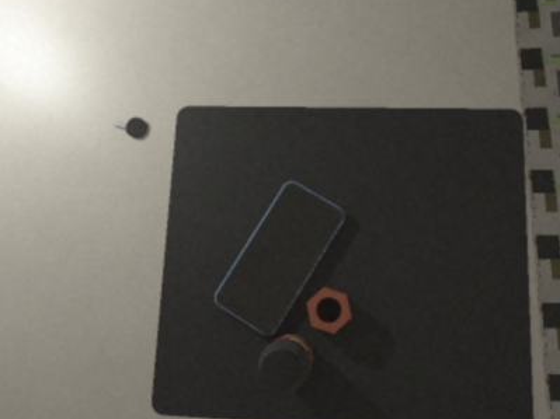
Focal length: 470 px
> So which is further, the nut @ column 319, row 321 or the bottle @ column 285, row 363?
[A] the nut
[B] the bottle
[A]
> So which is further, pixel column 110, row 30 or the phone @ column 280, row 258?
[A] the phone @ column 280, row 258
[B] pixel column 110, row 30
[B]
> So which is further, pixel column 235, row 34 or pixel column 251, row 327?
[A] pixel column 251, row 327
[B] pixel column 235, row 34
[B]
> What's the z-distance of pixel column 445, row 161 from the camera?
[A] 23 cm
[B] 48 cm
[B]
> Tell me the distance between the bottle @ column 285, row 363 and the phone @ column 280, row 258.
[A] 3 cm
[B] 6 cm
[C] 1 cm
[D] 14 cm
[D]
